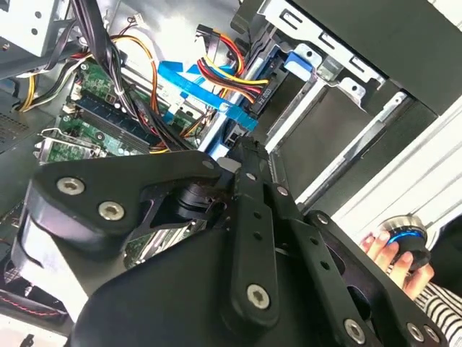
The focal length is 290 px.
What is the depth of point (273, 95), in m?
0.188
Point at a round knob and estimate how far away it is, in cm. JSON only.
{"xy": [406, 239], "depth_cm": 40.2}
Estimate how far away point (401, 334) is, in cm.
7.6
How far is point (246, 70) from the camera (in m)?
0.208
